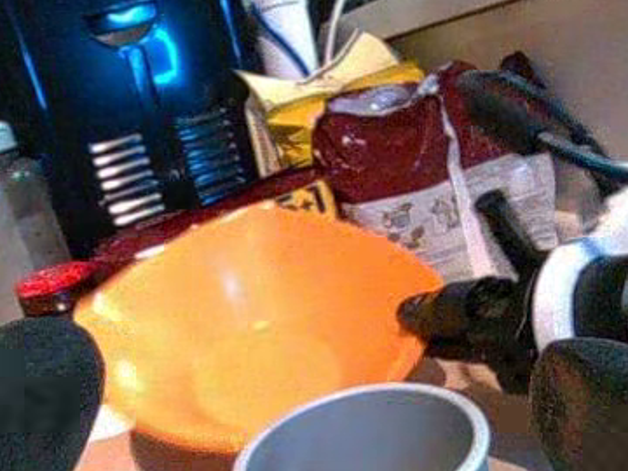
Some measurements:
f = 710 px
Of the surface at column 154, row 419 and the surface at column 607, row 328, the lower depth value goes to the surface at column 607, row 328.
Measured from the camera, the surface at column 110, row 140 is 24.9 inches away.
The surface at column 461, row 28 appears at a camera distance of 23.9 inches.
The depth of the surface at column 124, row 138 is 25.1 inches.
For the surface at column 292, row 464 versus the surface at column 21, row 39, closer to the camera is the surface at column 292, row 464.
